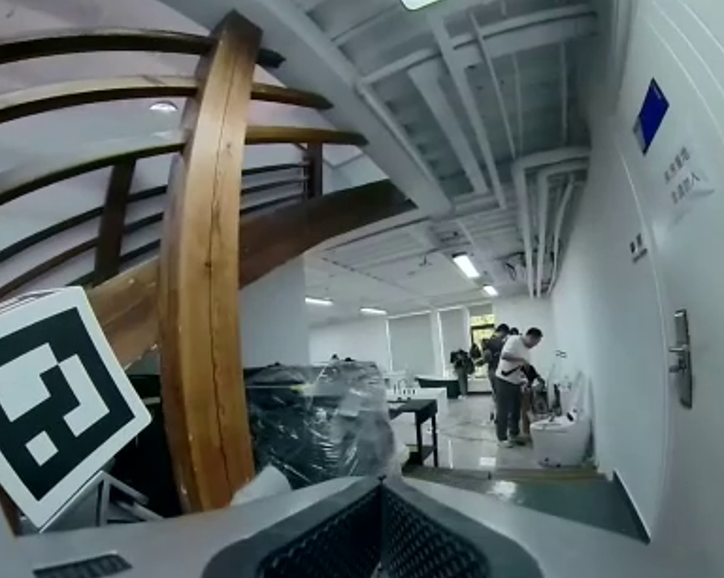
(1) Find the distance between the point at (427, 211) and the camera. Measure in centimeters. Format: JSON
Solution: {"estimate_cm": 254.4}
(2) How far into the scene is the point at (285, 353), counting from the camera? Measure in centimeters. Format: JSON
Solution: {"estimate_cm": 253.1}
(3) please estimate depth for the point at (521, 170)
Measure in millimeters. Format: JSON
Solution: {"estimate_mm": 1721}
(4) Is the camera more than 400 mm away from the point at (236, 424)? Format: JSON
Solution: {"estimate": true}
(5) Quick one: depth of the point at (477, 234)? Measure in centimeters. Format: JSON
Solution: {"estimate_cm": 357.0}
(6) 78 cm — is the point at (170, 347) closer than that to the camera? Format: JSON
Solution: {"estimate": true}
